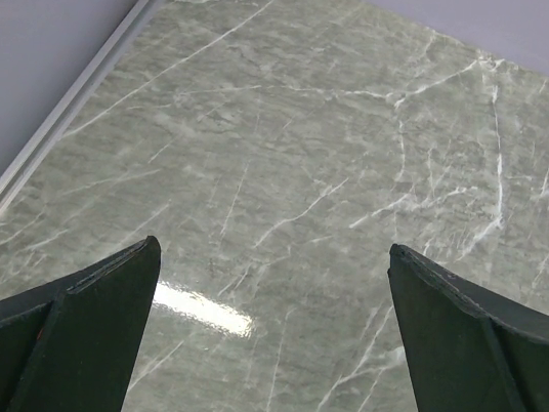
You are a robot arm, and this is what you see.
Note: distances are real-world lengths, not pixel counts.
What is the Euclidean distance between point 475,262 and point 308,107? 10.0 inches
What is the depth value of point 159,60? 18.4 inches
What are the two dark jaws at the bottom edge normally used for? Gripping and picking up objects
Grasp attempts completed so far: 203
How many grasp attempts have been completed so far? So far, 203 grasp attempts have been completed.
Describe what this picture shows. Two dark gripper fingers reach in from the bottom corners over an empty, grey marble-patterned surface with white veins, bordered by plain greyish-purple areas at the top corners.
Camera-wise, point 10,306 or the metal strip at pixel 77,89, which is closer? point 10,306
